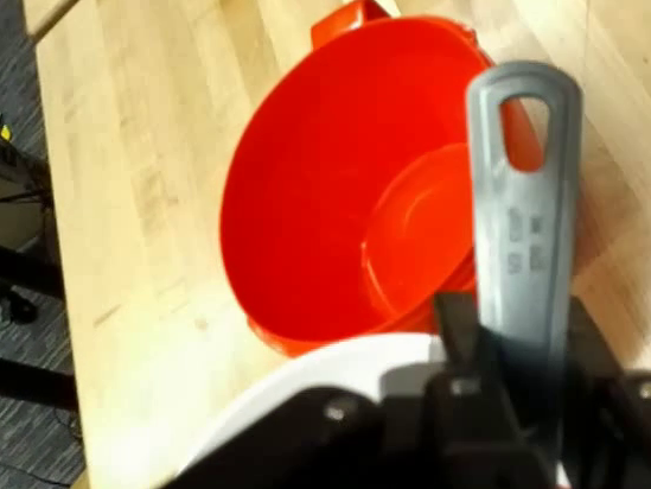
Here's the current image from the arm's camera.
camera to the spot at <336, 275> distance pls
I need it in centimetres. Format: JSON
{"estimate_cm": 39.6}
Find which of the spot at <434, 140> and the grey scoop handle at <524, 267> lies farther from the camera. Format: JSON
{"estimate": "spot at <434, 140>"}
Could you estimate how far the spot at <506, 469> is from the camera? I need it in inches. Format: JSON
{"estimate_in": 3.9}
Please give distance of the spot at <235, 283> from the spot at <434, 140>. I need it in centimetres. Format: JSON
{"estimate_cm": 12.0}
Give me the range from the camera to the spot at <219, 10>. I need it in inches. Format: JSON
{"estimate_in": 22.2}
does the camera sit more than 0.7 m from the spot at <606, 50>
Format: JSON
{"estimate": false}
